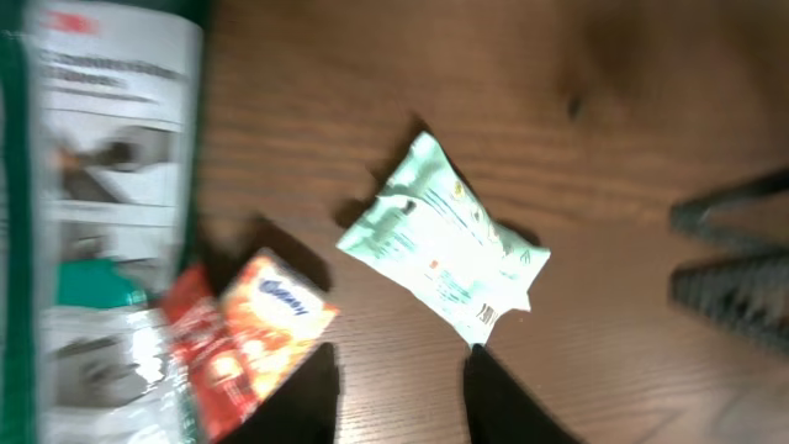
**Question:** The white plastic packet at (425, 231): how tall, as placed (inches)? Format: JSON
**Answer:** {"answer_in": 1.3}

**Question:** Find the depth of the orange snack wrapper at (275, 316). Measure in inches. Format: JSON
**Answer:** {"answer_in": 8.1}

